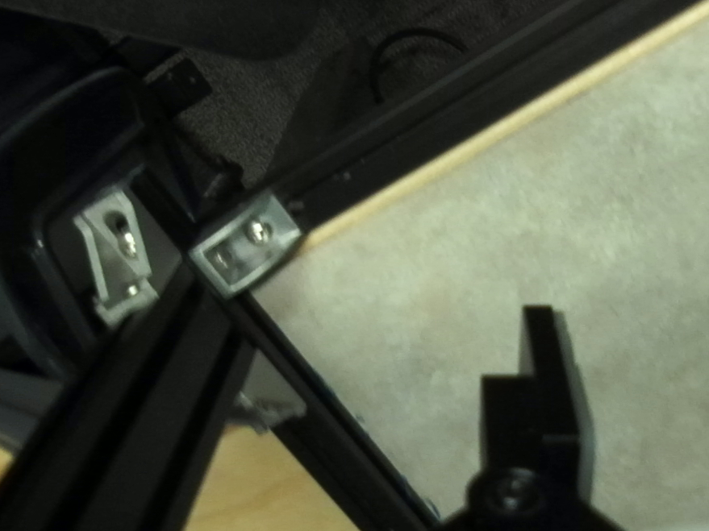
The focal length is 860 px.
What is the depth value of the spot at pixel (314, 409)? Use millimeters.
Approximately 312 millimeters.
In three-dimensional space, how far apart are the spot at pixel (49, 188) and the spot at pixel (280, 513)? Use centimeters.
Approximately 15.6 centimeters.
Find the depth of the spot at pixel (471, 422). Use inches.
Approximately 13.0 inches.
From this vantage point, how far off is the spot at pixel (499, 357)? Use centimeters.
Approximately 31.5 centimeters.
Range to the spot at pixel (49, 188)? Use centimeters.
Approximately 32.6 centimeters.
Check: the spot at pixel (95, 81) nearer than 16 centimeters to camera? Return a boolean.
False
